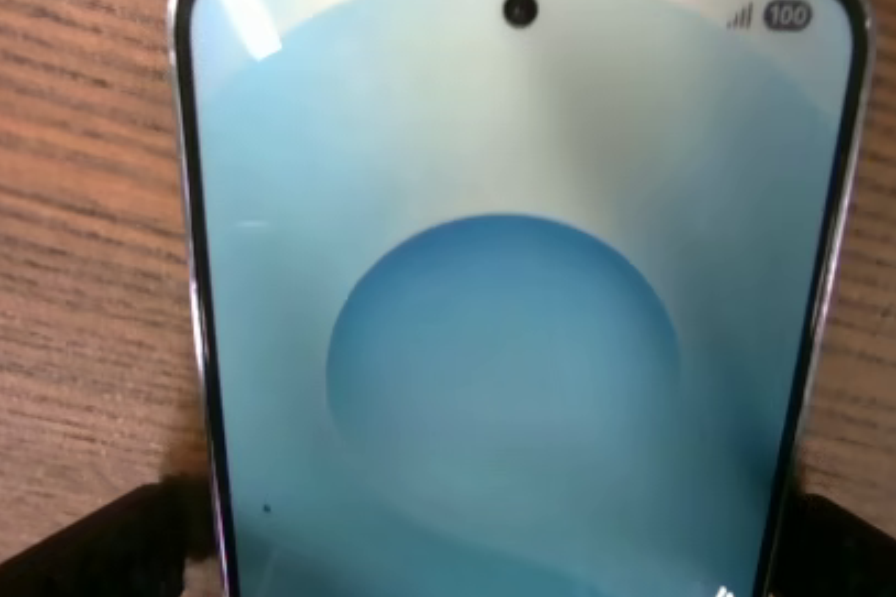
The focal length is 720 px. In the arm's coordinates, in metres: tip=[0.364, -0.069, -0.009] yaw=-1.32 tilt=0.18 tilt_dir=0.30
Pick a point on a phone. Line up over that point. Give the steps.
Phone: pixel (520, 139)
Going straight down, the gripper lands at: (483, 528)
Gap right in the picture ~ 0.003 m
Gap up in the picture ~ 0.052 m
Picture right, in the arm's axes = (cos(yaw), sin(yaw)) = (cos(-1.32), sin(-1.32)) = (0.248, -0.969)
Picture up, in the arm's axes = (-sin(yaw), cos(yaw)) = (0.969, 0.248)
Move = gap right * picture right + gap up * picture up = 0.003 * (0.248, -0.969) + 0.052 * (0.969, 0.248) = (0.051, 0.010) m
Target = tip + move = (0.364, -0.069) + (0.051, 0.010) = (0.415, -0.059) m
Length of the move = sqrt(0.051**2 + 0.010**2) = 0.052 m
Lined up to begin with (within 0.02 m)? 0.052 >= 0.02, so no
